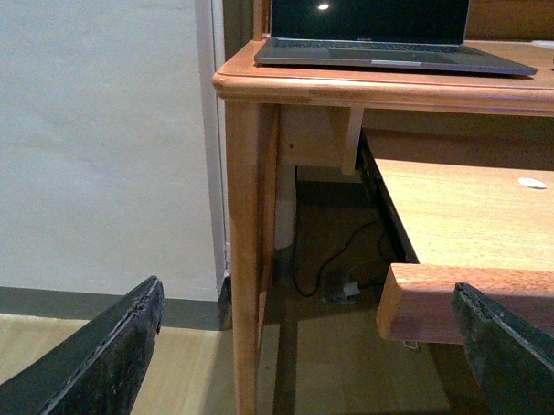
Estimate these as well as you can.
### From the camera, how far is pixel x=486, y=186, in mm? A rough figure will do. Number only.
335

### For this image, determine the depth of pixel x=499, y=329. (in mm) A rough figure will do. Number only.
82

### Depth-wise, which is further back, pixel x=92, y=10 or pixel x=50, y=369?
pixel x=92, y=10

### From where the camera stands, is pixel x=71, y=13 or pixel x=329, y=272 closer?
pixel x=71, y=13

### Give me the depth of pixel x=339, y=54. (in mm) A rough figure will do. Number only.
411

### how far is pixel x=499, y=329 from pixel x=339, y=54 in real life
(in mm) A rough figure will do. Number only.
385

